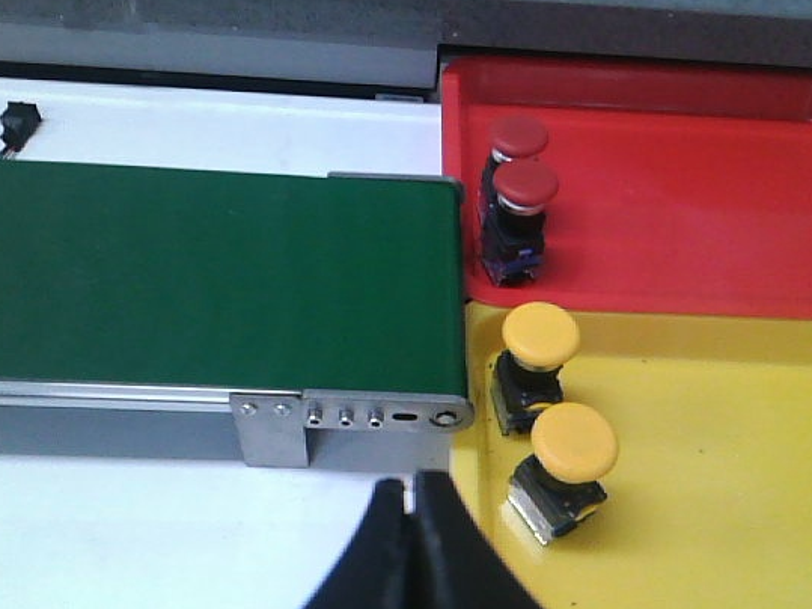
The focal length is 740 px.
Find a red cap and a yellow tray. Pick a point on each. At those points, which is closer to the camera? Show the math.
Red cap: at (518, 136), depth ≈ 44.5 cm
Yellow tray: at (729, 581), depth ≈ 36.2 cm
Depths: 36.2 < 44.5
Closer to the camera: yellow tray
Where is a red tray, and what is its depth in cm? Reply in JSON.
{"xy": [725, 193], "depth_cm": 53.5}
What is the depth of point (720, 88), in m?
0.570
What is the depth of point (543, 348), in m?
0.349
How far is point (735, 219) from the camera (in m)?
0.518
